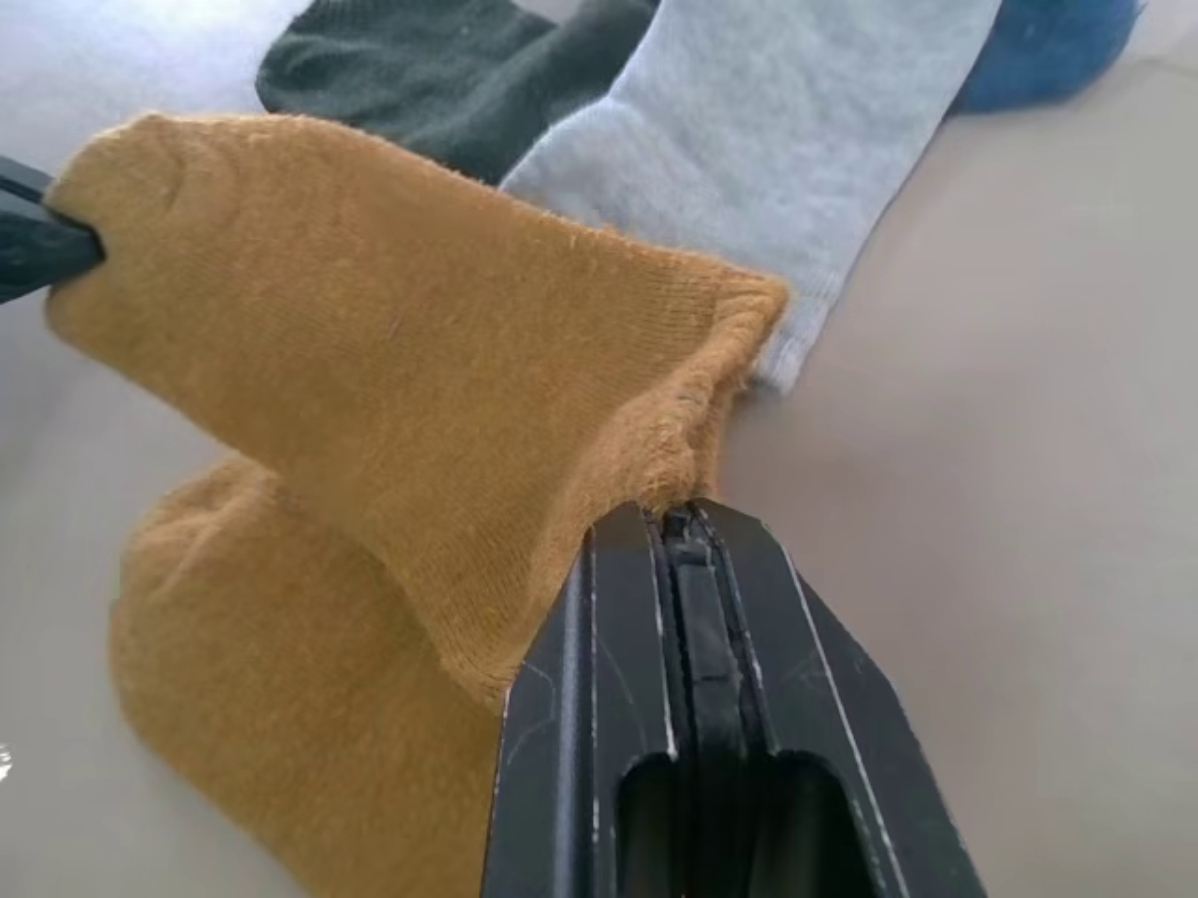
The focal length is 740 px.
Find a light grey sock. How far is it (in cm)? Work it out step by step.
Pixel: (755, 139)
Opposite edges: (636, 53), (892, 197)
Apparent size = sqrt((892 - 636)^2 + (197 - 53)^2) = 294 px
Physical size: about 7.5 cm
Depth = focal length * physical size / apparent size = 740 * 7.5 / 294 = 18.9 cm
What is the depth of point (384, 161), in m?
0.144
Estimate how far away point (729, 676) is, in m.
0.063
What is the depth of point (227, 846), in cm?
14.8
